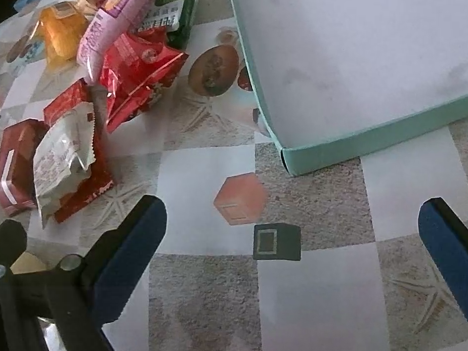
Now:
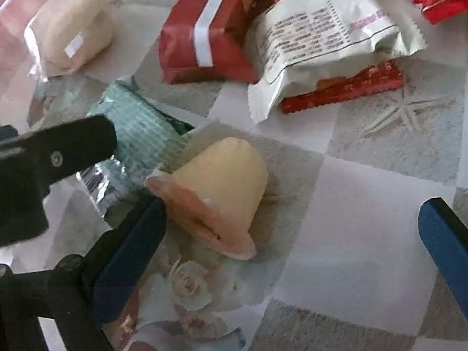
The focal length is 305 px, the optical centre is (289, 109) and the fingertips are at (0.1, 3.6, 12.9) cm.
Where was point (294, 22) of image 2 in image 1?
[40, 164]
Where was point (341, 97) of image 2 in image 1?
[84, 203]
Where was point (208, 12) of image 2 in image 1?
[6, 169]
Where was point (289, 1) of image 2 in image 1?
[39, 147]
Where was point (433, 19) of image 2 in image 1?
[111, 129]
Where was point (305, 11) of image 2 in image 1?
[44, 154]
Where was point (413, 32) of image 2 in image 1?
[89, 151]
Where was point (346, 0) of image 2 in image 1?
[59, 139]
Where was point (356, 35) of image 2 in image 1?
[62, 165]
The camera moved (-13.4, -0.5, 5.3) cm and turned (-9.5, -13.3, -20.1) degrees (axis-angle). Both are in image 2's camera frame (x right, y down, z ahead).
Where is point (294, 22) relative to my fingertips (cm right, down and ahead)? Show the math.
In image 1: (40, 164)
Lens distortion: too large to triangulate
Depth by eye ~ 14.0 cm
Right of the camera = (x - centre x) * depth / focal length = (294 - 289) * 14.0 / 305 = 0.2 cm
Down from the camera = (y - centre y) * depth / focal length = (22 - 109) * 14.0 / 305 = -4.0 cm
From the fingertips = (right, down, depth) - fingertips = (0.2, -4.0, 14.0) - (0.1, 3.6, 12.9) = (0.1, -7.6, 1.1) cm
Would closing now pinch that exact spot? no
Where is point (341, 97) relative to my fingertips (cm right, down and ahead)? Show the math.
In image 1: (84, 203)
Lens distortion: too large to triangulate
Depth by eye ~ 14.6 cm
Right of the camera = (x - centre x) * depth / focal length = (341 - 289) * 14.6 / 305 = 2.5 cm
Down from the camera = (y - centre y) * depth / focal length = (97 - 109) * 14.6 / 305 = -0.6 cm
From the fingertips = (right, down, depth) - fingertips = (2.5, -0.6, 14.6) - (0.1, 3.6, 12.9) = (2.4, -4.2, 1.7) cm
Would closing now pinch that exact spot? no
